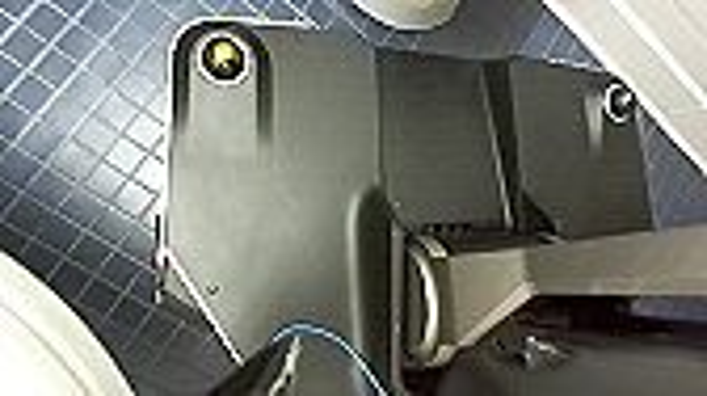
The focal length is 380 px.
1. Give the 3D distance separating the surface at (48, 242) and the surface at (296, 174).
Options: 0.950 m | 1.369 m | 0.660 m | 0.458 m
0.458 m
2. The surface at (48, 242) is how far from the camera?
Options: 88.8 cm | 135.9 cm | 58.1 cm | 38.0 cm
58.1 cm
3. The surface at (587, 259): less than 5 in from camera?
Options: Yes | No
No
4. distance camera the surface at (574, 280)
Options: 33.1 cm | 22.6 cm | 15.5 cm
22.6 cm
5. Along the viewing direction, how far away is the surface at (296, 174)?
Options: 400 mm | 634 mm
400 mm
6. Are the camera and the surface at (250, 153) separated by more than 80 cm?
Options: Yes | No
No
